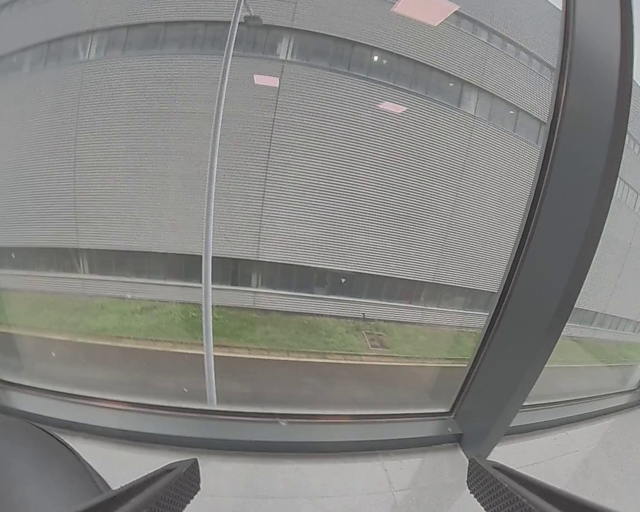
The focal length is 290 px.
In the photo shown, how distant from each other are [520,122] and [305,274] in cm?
53.2

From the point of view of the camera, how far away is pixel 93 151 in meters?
0.41

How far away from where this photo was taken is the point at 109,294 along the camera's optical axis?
0.47m

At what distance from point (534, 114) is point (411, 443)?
780mm

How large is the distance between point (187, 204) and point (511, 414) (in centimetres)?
78.2

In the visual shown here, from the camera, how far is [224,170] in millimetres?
468

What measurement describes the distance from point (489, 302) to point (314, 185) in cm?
47.3

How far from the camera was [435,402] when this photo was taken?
665 millimetres

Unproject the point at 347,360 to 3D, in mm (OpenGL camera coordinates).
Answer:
(61, -229, -606)

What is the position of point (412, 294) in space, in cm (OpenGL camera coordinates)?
(19.4, -7.7, -58.7)

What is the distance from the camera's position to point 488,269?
585 millimetres

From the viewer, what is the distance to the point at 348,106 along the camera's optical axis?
0.47m

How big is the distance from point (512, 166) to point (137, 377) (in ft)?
2.96

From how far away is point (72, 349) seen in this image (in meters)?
0.47

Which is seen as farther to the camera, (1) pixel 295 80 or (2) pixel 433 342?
(2) pixel 433 342

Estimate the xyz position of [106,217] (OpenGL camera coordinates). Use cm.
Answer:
(-36.7, 8.2, -44.2)

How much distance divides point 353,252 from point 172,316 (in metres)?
0.37

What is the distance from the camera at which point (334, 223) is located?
52.1cm

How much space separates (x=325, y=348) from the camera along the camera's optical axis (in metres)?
0.59
